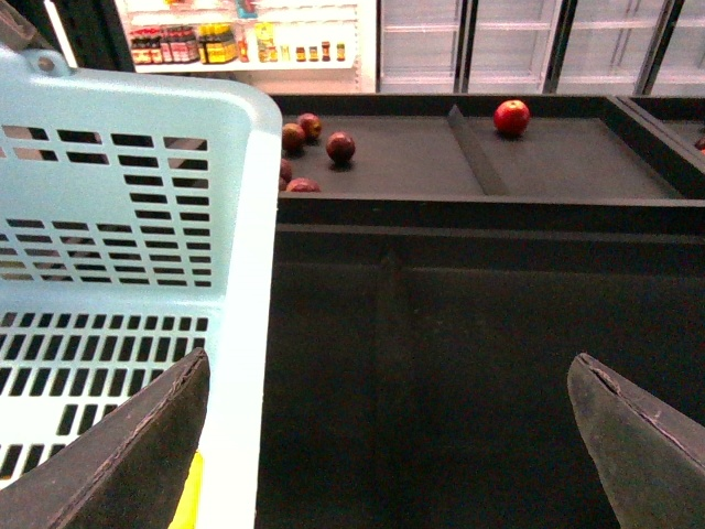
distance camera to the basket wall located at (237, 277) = 7.4 in
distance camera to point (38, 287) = 14.1 in
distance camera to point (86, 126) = 10.0 in
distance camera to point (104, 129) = 10.1 in
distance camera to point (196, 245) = 13.1 in
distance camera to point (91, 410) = 12.7 in
